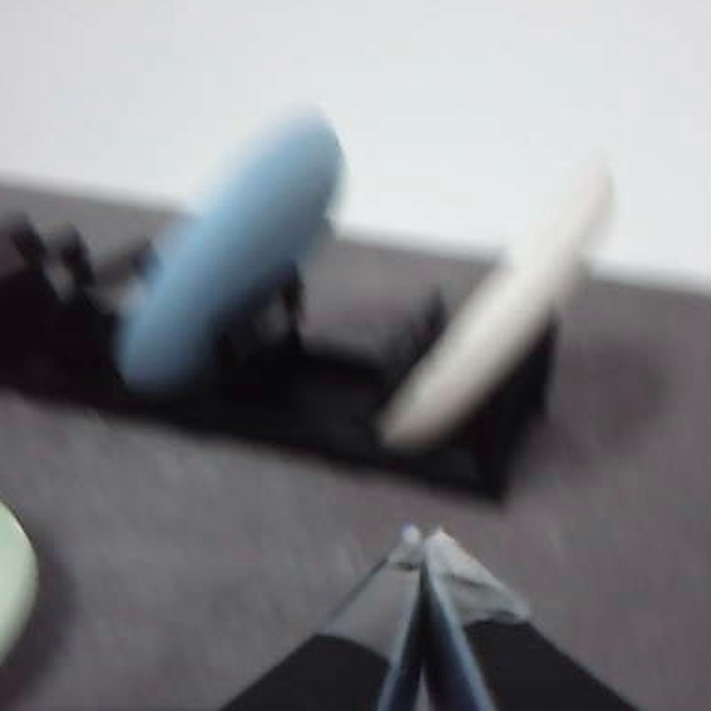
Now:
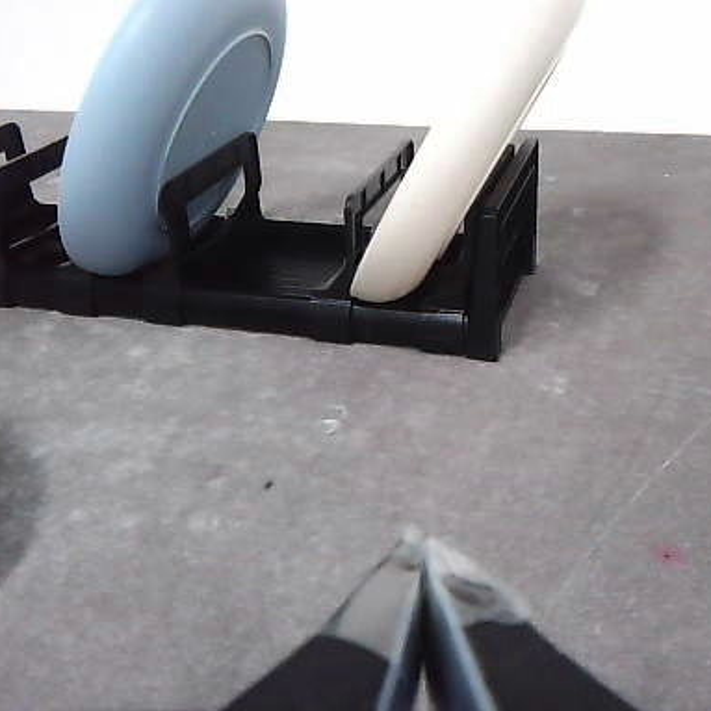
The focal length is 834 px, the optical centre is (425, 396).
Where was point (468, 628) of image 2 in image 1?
on the gripper
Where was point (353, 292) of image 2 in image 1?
[374, 430]
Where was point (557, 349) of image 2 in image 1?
[558, 497]
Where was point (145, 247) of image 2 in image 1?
[194, 375]
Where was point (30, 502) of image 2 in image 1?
[63, 612]
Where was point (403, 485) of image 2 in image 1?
hidden
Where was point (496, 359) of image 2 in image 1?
[501, 501]
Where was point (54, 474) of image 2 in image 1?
[85, 584]
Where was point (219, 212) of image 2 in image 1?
[257, 334]
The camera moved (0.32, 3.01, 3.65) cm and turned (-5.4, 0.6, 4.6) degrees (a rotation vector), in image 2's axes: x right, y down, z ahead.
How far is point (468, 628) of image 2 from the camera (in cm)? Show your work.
Match in image 1: it moves with the camera, so can't triangulate
Estimated depth: about 9.8 cm
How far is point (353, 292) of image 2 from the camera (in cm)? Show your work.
Match in image 1: (374, 430)
Lens distortion: small
Without the rotation = (374, 430) rotated by (5.4, -0.6, -4.6) degrees = (365, 356)
Disparity in y = 356 - 292 = 64 px
Pixels from centre = 356 - 396 = -40 px
Depth = (focal length * move down - pixels from centre * move ahead) / disparity = (834 * 3.01 - (-40) * 3.65) / 64 = (2510.34 - (-146)) / 64 = 2656.34 / 64 = 41.5 cm
